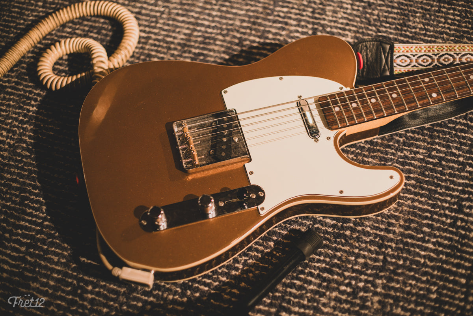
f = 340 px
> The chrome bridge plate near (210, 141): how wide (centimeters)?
7.7 cm
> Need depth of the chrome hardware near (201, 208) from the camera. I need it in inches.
14.2 in
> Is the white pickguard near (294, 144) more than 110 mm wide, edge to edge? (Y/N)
Y
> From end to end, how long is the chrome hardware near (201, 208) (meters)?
0.137 m
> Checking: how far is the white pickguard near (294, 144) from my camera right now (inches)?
15.9 in
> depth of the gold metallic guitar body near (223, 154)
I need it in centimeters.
38.7 cm
